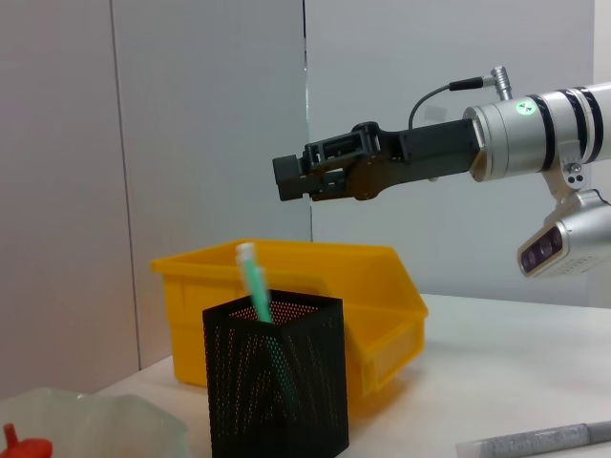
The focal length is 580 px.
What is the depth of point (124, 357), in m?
0.572
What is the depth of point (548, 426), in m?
0.442
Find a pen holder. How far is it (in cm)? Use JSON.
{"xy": [277, 376], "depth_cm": 36.4}
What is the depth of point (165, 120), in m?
0.616
